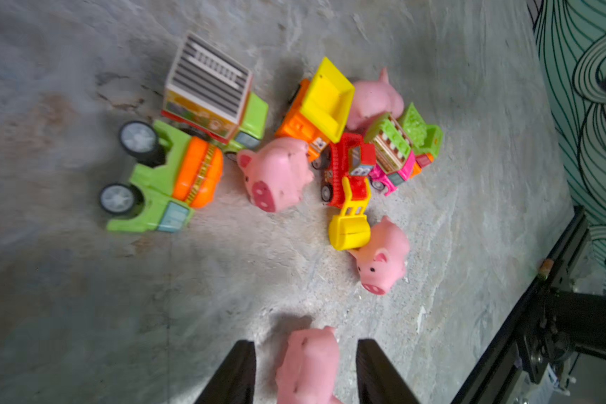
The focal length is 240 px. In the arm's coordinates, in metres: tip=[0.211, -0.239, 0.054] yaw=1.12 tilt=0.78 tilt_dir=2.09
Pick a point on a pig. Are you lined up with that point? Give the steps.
Pig: at (307, 372)
Spot straight below the gripper: (263, 321)
Offset right in the image ≈ 0.015 m
Offset up in the image ≈ -0.019 m
Image right, in the arm's axes = (cos(yaw), sin(yaw)) = (cos(1.12), sin(1.12)) = (0.436, 0.900)
Image up, in the arm's axes = (-sin(yaw), cos(yaw)) = (-0.900, 0.436)
Move = offset right * image right + offset up * image up = 0.015 * (0.436, 0.900) + (-0.019) * (-0.900, 0.436) = (0.024, 0.005) m
Target = tip + move = (0.211, -0.239) + (0.024, 0.005) = (0.235, -0.234) m
Length of the move = sqrt(0.024^2 + 0.005^2) = 0.025 m
Lined up (within 0.02 m)? 0.025 >= 0.02, so no
